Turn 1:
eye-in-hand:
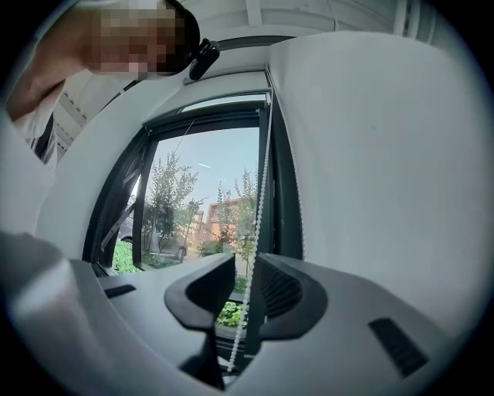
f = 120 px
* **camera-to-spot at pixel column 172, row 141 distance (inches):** 21.4
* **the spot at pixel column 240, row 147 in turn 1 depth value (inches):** 19.0
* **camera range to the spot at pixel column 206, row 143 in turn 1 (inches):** 20.2
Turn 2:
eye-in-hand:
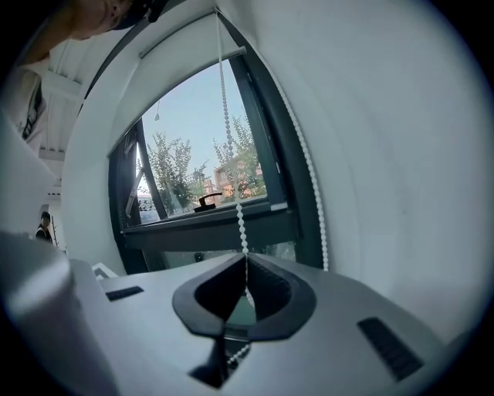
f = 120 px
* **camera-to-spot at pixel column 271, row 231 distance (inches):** 9.2
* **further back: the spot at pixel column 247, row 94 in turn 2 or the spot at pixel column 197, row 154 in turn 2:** spot at pixel column 197, row 154 in turn 2
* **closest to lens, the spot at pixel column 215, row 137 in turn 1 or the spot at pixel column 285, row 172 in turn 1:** spot at pixel column 285, row 172 in turn 1
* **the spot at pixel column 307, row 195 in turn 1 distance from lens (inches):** 6.6
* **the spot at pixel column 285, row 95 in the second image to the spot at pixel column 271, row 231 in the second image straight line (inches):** 10.4
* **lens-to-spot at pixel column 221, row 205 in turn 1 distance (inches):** 17.8
